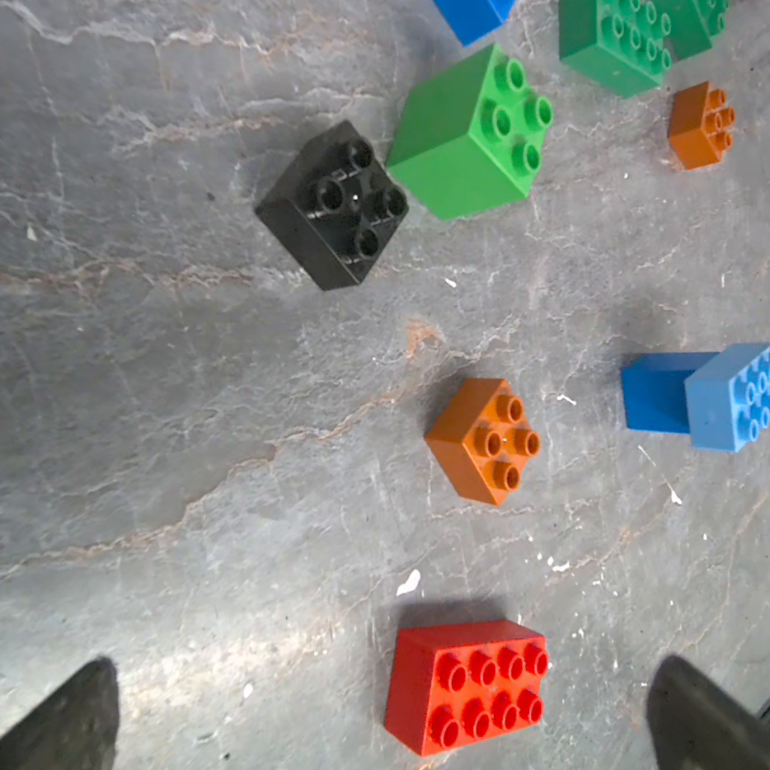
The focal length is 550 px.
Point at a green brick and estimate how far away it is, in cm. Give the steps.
Pixel: (476, 118)
Edge pixels: (436, 75), (506, 204)
Size in the image = sqrt((506 - 436)^2 + (204 - 75)^2) = 147 px
Real size ≈ 4.6 cm
Depth = focal length * real size / size in the image = 550 * 4.6 / 147 = 17.2 cm
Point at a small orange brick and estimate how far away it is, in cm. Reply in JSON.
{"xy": [701, 114], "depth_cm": 31.7}
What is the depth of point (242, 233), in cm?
15.7
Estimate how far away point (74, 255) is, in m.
0.130
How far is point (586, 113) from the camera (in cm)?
27.2
